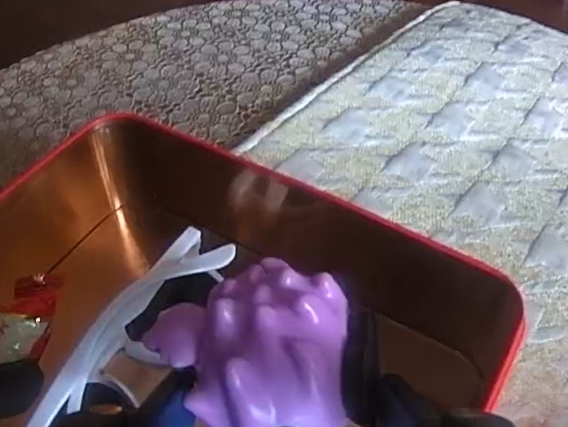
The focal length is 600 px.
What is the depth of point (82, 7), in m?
1.512
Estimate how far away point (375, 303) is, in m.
0.228
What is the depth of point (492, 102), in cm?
33.9
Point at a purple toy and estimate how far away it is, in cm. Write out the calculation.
Pixel: (262, 348)
Opposite edges: (201, 419), (347, 322)
Size in the image = √((347 − 201)² + (419 − 322)²) = 175 px
True size ≈ 3.9 cm
Depth = focal length × true size / size in the image = 600 × 3.9 / 175 = 13.4 cm
